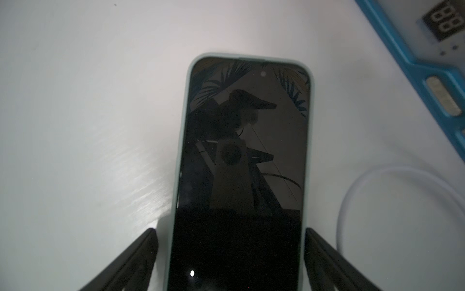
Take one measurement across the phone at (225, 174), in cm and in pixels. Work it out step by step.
Actual size ≈ 7.4 cm
Edge pixels: (176, 171), (305, 180)
Size in pixels = √((305 − 176)² + (180 − 171)²) = 129 px
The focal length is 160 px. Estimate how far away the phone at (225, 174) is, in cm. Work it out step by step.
Distance = focal length × actual size ÷ size in pixels = 160 × 7.4 ÷ 129 = 9.2 cm
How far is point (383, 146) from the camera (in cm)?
10.3
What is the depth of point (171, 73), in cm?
10.7
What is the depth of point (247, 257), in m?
0.090
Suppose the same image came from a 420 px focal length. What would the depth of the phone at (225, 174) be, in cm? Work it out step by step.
Distance = focal length × actual size ÷ size in pixels = 420 × 7.4 ÷ 129 = 24.1 cm
